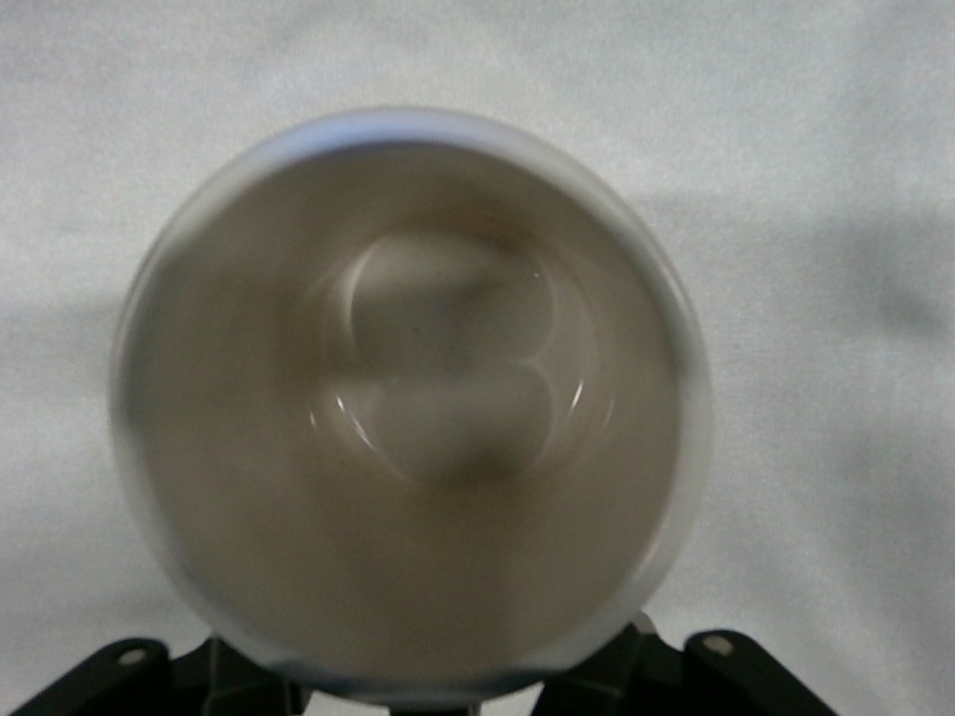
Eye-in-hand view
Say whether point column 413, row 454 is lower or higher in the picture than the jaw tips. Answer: higher
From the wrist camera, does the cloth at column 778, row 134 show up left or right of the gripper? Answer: right
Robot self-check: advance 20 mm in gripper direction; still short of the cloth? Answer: nope
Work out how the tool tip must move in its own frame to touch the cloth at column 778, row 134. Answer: 94 mm to the right / 122 mm up / 9 mm forward
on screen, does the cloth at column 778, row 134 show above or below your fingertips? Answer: above
